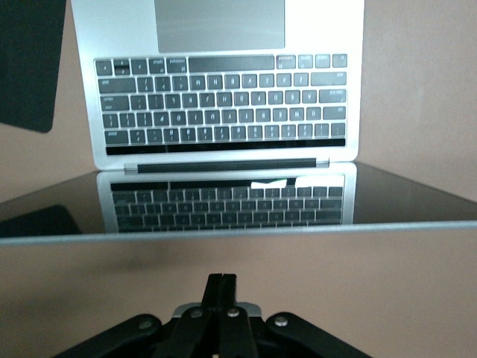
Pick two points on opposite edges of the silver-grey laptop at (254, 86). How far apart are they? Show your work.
True span ≈ 30.1 cm
Edges: (84, 86), (360, 86)
Span in the image = 360 − 84 = 276 px
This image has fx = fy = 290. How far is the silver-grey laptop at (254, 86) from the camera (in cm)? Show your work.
Depth = focal length × true span ÷ span in the image = 290 × 30.1 ÷ 276 = 31.6 cm
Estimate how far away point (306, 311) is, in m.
0.378
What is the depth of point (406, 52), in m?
0.315
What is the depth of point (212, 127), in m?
0.322
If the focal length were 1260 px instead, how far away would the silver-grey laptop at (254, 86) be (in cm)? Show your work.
Depth = focal length × true span ÷ span in the image = 1260 × 30.1 ÷ 276 = 137.4 cm
